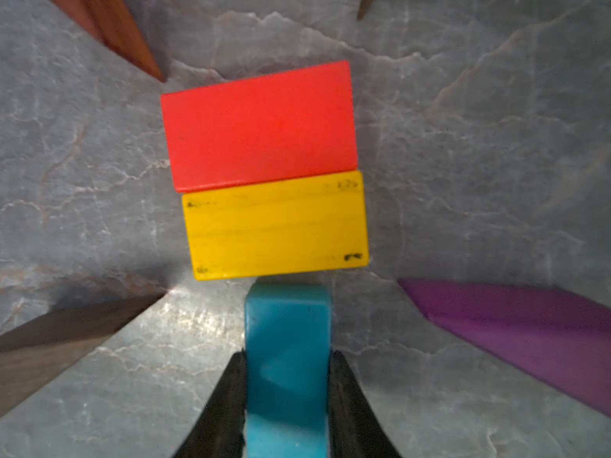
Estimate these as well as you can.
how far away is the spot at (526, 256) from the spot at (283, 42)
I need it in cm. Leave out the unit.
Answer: 10.8
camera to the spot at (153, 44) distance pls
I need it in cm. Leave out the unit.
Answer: 8.8
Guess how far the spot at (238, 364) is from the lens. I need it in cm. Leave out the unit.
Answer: 8.4
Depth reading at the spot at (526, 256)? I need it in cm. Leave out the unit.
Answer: 9.8
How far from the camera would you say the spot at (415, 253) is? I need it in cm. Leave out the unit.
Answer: 9.8
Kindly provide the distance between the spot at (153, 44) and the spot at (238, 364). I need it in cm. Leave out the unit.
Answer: 10.9
